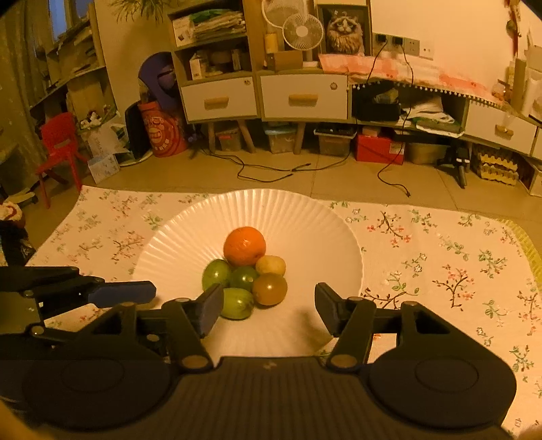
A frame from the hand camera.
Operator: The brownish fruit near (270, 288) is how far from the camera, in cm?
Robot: Approximately 20.3 cm.
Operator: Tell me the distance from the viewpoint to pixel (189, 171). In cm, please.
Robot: Approximately 115.3 cm.
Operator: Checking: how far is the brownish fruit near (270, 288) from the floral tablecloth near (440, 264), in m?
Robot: Approximately 0.186 m.
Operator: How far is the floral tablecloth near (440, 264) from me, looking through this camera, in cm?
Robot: Approximately 22.4 cm.
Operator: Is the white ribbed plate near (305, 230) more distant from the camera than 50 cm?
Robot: No.
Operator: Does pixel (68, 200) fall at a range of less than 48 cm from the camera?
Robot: No.
